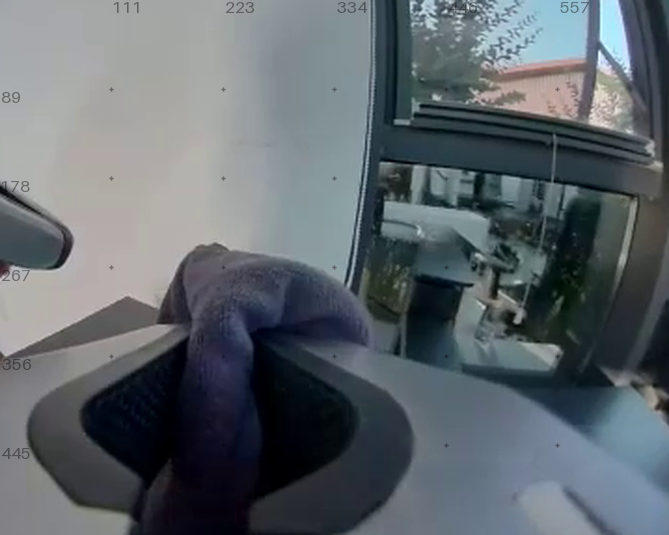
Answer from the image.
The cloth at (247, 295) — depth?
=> 90 mm
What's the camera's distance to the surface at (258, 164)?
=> 336 mm
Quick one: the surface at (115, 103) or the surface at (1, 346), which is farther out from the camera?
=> the surface at (1, 346)
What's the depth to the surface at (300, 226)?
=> 355 mm
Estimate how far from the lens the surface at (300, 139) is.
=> 321 mm
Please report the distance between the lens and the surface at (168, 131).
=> 335 mm
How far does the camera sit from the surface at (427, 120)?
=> 554 mm
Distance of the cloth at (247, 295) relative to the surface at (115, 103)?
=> 504 mm
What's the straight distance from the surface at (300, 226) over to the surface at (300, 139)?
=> 110 mm
